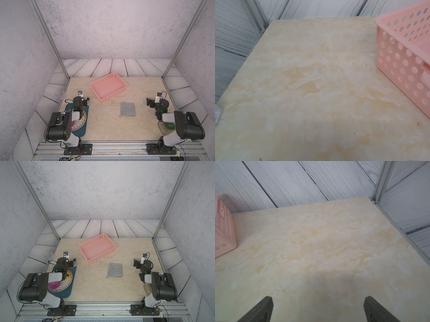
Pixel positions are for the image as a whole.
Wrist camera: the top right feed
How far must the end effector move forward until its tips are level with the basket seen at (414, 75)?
94 millimeters.
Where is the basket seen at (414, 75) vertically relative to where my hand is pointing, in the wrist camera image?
Up: 17 millimeters.
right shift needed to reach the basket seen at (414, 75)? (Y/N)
Y.
